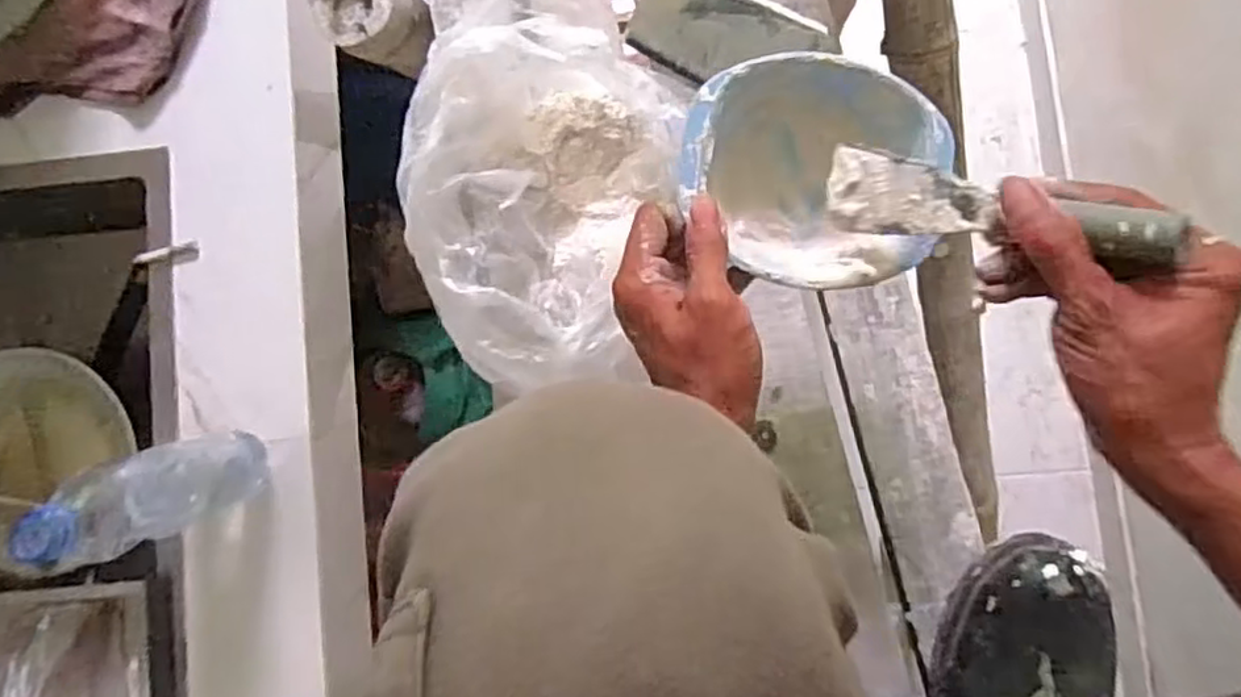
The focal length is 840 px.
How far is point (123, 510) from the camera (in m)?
0.613
